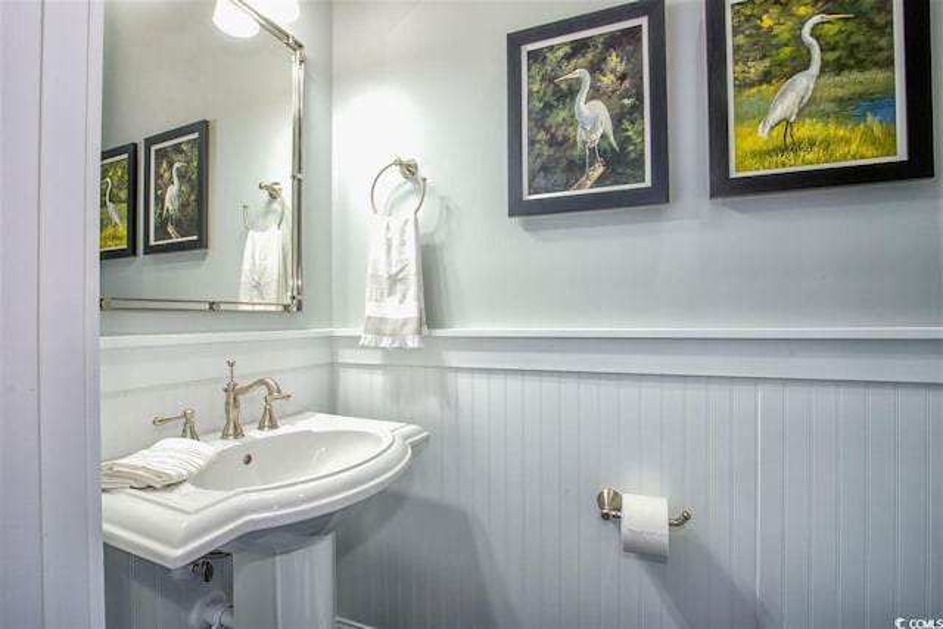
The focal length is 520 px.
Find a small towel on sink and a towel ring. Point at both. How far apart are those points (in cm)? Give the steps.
Small towel on sink: at (158, 464), depth: about 93.5 cm
Towel ring: at (405, 174), depth: about 144.6 cm
Difference in the image plane: about 76.3 cm
Depth difference = 144.6 - 93.5 = 51.1 cm
Straight-line distance = sqrt(difference in the image plane^2 + depth difference^2) = sqrt(76.3^2 + 51.1^2) = 91.8 cm
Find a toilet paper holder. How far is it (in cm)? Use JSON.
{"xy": [615, 507], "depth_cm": 120.0}
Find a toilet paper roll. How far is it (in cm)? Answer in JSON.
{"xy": [644, 525], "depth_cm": 110.4}
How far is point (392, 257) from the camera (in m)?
1.390
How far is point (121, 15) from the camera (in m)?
1.067
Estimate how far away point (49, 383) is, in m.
0.511
